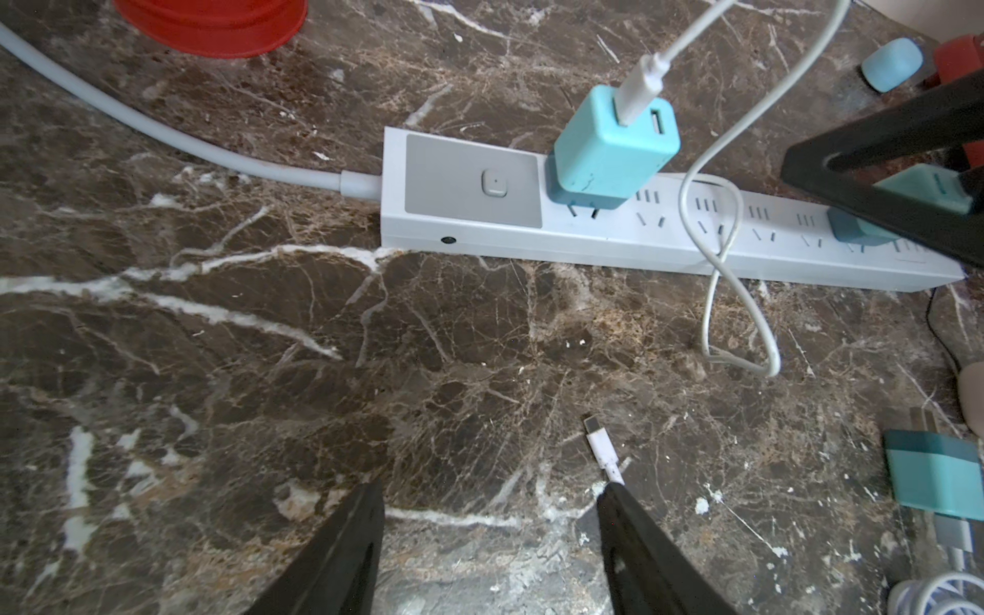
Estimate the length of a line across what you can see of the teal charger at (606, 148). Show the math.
Real span: about 4.2 cm
Opposite edges: (569, 123), (650, 178)
Span in the image = sqrt((650 - 569)^2 + (178 - 123)^2) = 98 px
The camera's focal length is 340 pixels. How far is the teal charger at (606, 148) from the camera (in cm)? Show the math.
Depth = focal length * real span / span in the image = 340 * 4.2 / 98 = 14.6 cm
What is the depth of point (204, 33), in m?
0.163
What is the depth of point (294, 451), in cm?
14.2
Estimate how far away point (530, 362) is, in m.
0.181
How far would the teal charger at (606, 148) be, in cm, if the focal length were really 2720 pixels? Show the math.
Depth = focal length * real span / span in the image = 2720 * 4.2 / 98 = 116.6 cm
